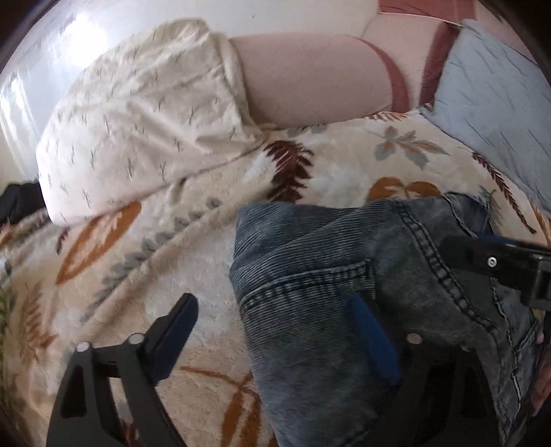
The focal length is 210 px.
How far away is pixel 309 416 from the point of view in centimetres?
6.6

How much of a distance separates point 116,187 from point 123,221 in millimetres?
46

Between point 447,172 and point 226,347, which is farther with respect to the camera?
point 447,172

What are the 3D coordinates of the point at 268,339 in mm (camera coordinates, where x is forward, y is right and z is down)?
(94, -1, 50)

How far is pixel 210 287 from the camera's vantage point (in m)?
0.15

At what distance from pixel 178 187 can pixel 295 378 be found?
9.68 inches

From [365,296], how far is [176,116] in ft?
0.85

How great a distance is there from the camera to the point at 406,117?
0.35m

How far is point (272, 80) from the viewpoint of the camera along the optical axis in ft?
0.95

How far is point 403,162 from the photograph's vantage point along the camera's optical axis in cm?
23.5

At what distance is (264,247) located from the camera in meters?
0.12

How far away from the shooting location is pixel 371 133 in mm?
303

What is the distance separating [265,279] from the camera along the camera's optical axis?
10.6 centimetres

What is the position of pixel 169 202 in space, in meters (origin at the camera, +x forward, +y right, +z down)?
(0.228, -0.121, -0.040)

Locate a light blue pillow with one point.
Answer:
(489, 103)

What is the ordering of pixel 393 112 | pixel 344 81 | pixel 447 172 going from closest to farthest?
pixel 447 172
pixel 344 81
pixel 393 112

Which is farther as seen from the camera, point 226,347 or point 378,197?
point 378,197

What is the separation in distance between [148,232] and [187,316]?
14.5cm
